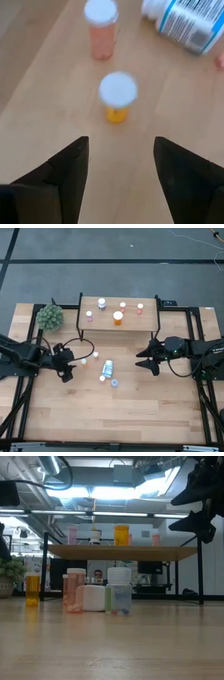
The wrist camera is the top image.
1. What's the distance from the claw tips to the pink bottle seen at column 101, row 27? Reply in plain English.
About 4.1 in.
